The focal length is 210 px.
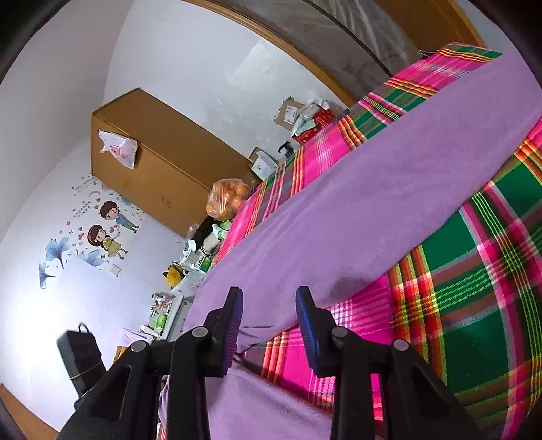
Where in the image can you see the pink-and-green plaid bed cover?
[474, 271]

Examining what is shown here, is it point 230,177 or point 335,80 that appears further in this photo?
point 230,177

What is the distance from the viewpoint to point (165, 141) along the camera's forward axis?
4.182 feet

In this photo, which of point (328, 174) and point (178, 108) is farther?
point (178, 108)

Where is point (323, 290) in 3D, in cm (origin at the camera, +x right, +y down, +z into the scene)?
(4.5, 4.4, 16.4)

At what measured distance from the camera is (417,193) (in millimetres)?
129

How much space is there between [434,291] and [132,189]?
203.3cm

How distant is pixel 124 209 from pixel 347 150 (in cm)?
209.9

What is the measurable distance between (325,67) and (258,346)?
5.747ft

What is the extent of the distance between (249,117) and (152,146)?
765 millimetres

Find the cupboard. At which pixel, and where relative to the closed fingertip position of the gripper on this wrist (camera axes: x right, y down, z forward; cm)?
(156, 159), offset (-79.0, -58.6, 110.2)

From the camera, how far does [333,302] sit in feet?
0.493

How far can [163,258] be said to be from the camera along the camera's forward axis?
69.96 inches

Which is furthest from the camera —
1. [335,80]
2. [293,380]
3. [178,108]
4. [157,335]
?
[178,108]

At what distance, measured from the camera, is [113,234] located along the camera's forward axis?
1542 mm

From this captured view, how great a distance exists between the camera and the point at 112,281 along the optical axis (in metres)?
1.393

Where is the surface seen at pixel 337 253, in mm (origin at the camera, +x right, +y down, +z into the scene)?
(60, 14, 174)

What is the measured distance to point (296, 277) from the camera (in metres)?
0.202

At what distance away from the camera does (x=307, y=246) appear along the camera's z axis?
0.216m
